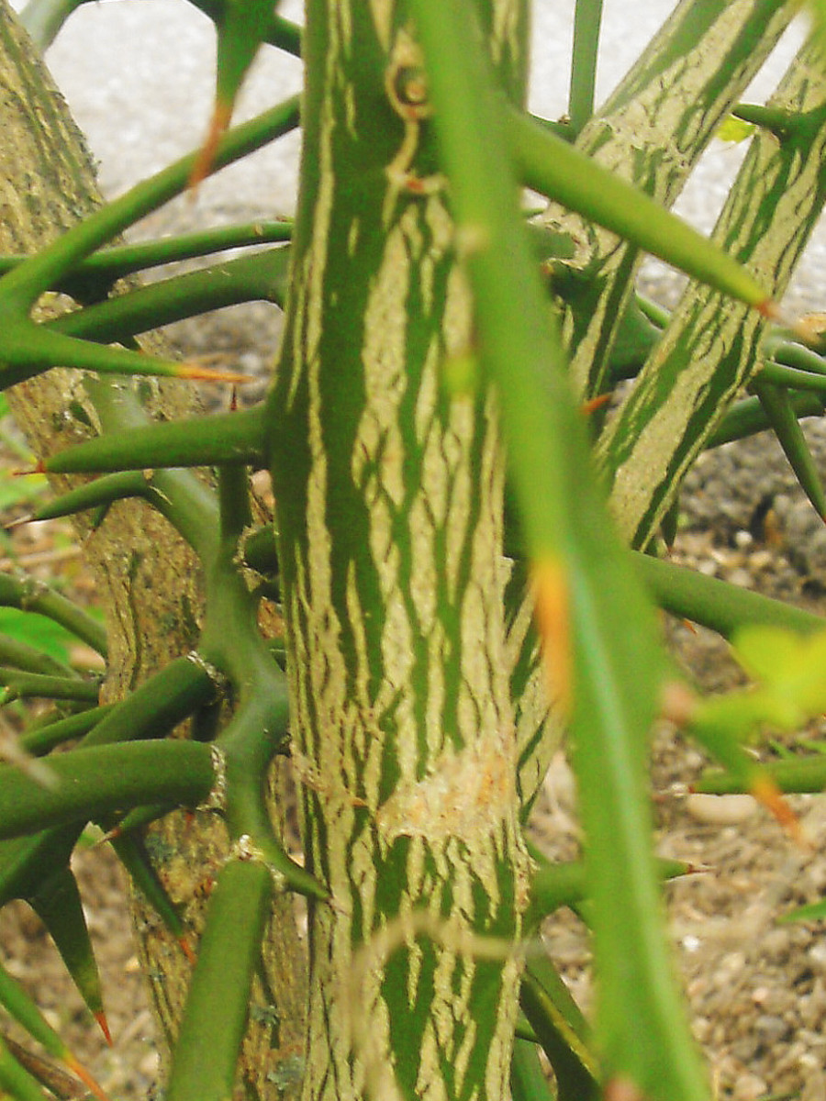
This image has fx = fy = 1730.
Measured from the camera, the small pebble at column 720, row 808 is 34.0 centimetres away.
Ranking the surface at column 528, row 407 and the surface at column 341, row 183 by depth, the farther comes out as the surface at column 341, row 183.
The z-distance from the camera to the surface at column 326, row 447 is 11.9 centimetres.
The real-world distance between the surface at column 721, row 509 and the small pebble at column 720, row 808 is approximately 9.1 centimetres.
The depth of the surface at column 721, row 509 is 40.7 centimetres.
